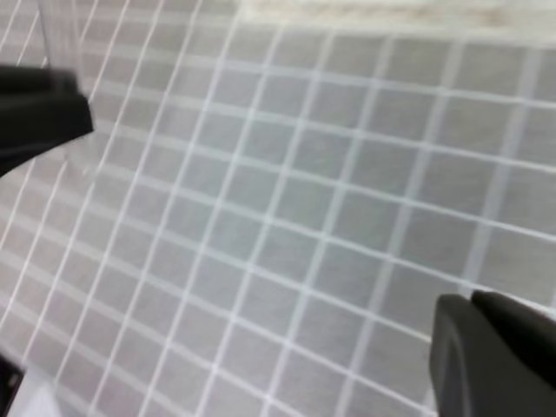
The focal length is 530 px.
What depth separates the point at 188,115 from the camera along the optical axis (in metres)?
0.447

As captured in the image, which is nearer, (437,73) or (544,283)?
(544,283)

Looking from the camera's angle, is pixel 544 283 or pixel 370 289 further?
pixel 370 289

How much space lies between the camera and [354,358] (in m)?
0.331

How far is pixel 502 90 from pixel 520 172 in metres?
0.054

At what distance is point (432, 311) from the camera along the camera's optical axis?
1.036 ft

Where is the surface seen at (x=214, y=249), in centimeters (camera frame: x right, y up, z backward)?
(-4.1, -2.0, -40.1)

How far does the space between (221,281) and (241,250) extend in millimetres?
27

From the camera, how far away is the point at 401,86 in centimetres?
36.0

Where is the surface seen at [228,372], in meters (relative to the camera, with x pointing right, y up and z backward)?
(-0.028, -0.104, -0.371)

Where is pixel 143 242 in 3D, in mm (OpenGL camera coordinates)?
(-103, -16, -436)

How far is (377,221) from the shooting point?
13.61 inches

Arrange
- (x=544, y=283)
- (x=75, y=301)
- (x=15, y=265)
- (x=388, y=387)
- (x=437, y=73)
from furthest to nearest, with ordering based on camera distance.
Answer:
(x=15, y=265), (x=75, y=301), (x=437, y=73), (x=388, y=387), (x=544, y=283)

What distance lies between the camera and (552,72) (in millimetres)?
315

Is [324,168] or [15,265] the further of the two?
[15,265]

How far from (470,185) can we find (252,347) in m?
0.178

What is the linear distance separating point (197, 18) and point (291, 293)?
26.3 centimetres

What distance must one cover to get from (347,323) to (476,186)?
11.6 cm

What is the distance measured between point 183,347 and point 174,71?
0.238 metres

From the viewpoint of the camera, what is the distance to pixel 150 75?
0.480 metres

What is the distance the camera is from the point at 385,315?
0.329 meters

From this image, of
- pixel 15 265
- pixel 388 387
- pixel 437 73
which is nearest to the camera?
pixel 388 387

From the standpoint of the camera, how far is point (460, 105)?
337 mm
